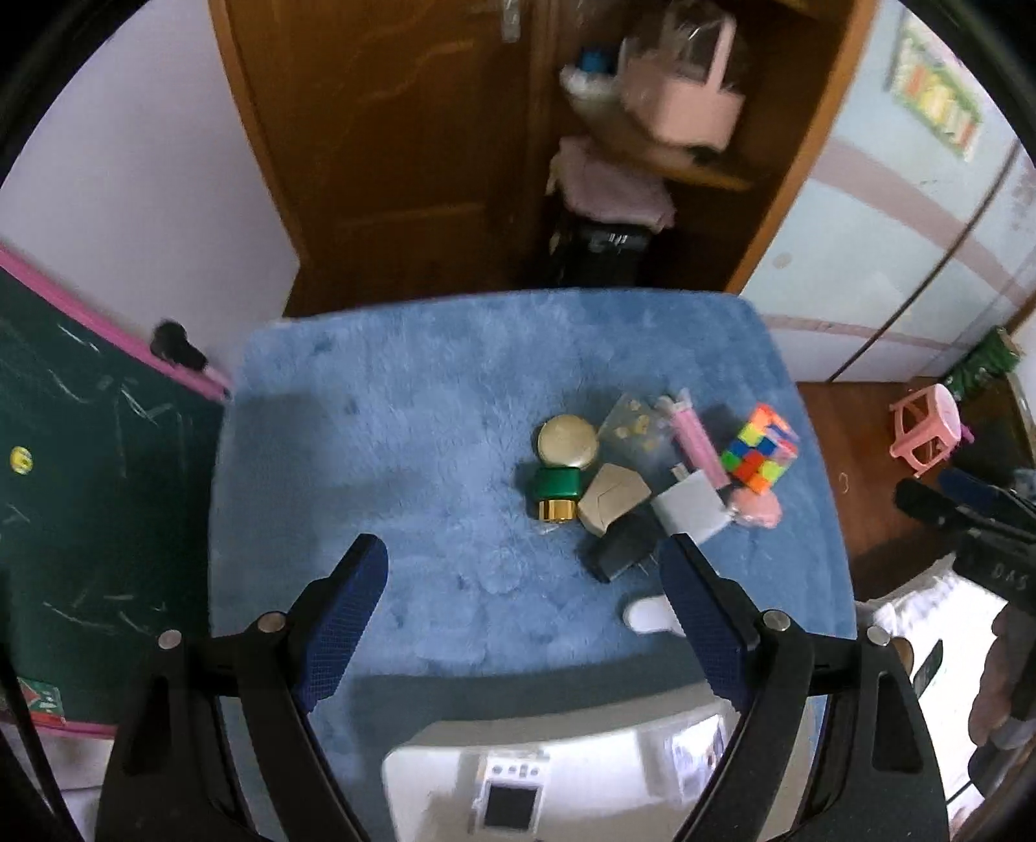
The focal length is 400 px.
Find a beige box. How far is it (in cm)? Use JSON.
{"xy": [612, 499], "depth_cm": 31.9}
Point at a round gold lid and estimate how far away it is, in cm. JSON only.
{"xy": [568, 441], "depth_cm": 34.8}
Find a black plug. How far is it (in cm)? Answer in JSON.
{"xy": [623, 545], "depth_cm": 30.5}
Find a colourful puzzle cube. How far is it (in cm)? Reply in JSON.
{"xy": [759, 456], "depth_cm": 31.2}
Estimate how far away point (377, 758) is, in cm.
24.0
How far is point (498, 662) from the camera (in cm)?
28.4
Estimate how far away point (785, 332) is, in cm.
93.6
